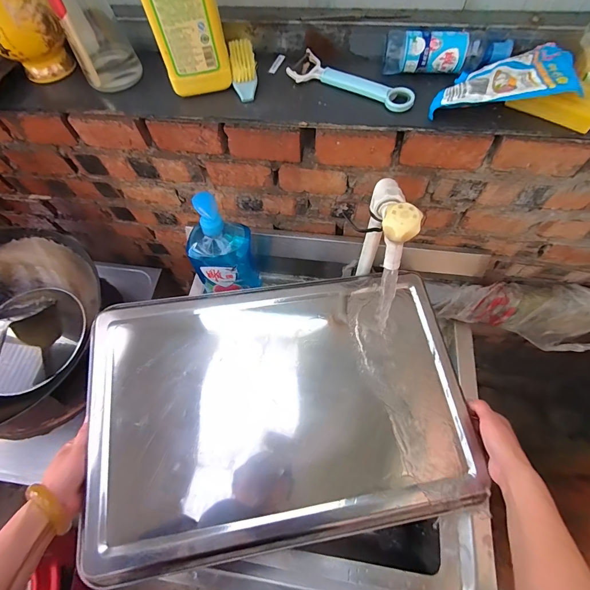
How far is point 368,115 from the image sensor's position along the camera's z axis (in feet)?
1.496

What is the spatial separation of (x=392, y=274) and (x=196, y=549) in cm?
44.0

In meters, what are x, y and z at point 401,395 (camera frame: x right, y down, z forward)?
(0.166, 0.156, 0.506)

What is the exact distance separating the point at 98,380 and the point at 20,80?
51.3 cm

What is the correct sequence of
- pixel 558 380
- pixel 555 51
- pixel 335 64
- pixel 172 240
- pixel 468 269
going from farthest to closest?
pixel 558 380, pixel 172 240, pixel 468 269, pixel 335 64, pixel 555 51

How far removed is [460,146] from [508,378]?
47.95 inches

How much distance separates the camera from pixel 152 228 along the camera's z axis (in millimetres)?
722

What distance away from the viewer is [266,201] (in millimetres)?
596

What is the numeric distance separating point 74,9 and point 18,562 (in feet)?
2.293

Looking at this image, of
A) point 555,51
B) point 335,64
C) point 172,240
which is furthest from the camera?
point 172,240

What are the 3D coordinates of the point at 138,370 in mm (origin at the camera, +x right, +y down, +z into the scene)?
(-235, 114, 488)

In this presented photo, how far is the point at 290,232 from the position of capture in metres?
0.660

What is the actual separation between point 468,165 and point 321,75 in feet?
0.838

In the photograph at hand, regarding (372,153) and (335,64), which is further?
(335,64)

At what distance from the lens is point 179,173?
1.867 ft

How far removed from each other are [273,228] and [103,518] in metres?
0.526

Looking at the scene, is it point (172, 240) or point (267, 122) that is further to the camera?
point (172, 240)

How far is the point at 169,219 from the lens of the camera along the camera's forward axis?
0.684 m

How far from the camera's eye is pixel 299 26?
1.602 feet

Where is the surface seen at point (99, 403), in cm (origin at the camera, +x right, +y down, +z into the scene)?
(-28.2, 15.7, 47.1)

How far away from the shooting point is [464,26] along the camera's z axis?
1.490 ft

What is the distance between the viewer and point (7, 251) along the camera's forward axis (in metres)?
0.747
